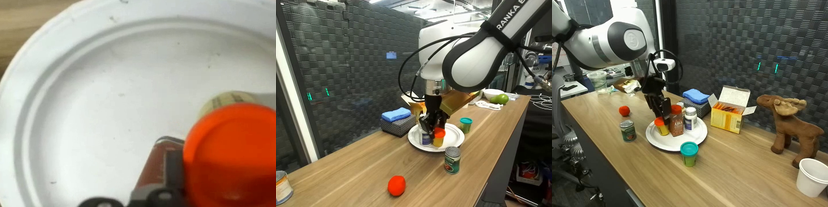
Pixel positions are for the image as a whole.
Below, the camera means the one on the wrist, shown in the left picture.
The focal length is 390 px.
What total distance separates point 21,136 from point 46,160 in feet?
0.080

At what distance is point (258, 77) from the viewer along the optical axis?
0.194 m

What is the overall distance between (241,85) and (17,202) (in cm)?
14.8

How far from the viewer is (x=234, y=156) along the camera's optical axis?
155mm

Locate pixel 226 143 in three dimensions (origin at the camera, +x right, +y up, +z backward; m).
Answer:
(0.035, -0.016, -0.154)

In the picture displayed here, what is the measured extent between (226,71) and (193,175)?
0.065m

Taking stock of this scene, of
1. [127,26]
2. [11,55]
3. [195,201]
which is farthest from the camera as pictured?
[11,55]

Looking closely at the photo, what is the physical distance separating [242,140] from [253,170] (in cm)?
1.3

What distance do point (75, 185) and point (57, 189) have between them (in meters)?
0.012

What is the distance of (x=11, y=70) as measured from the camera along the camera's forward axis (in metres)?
0.205

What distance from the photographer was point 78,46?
193mm

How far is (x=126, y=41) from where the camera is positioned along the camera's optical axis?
0.197 meters

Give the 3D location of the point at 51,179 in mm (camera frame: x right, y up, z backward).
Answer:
(-53, -47, -246)

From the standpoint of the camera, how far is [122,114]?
0.725 feet

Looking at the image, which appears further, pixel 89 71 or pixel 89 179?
pixel 89 179

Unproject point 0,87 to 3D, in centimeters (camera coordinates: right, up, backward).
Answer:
(-7.1, 0.8, -21.0)

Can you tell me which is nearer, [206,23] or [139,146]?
[206,23]

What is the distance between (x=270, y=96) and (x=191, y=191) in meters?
0.072

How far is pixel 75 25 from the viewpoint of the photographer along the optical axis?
187 mm

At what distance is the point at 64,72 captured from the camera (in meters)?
0.205

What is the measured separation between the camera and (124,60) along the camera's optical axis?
207mm

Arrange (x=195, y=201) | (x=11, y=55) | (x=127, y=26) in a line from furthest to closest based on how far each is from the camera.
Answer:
(x=11, y=55) → (x=127, y=26) → (x=195, y=201)

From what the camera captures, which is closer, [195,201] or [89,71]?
[195,201]
